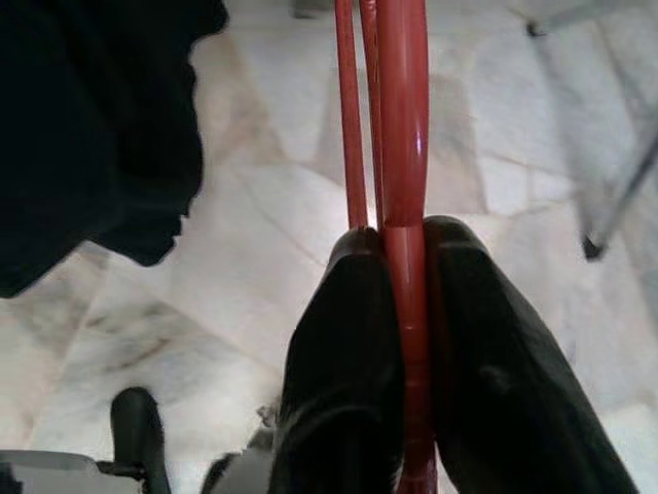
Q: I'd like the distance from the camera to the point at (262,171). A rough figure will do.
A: Around 708 mm.
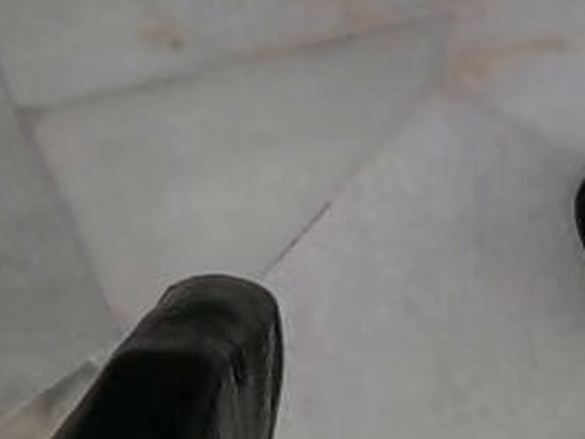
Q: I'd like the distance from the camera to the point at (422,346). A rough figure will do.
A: Around 650 mm.
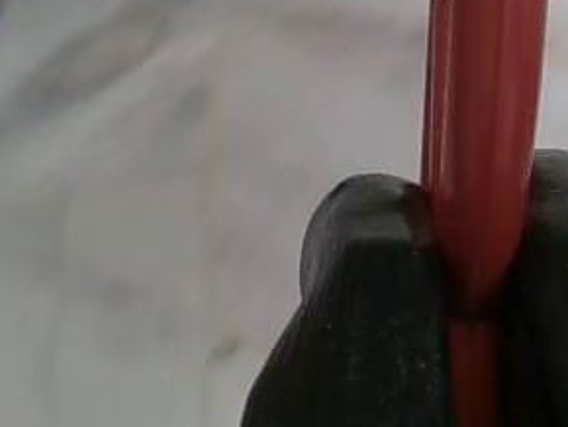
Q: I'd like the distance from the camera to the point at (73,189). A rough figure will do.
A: Around 880 mm.
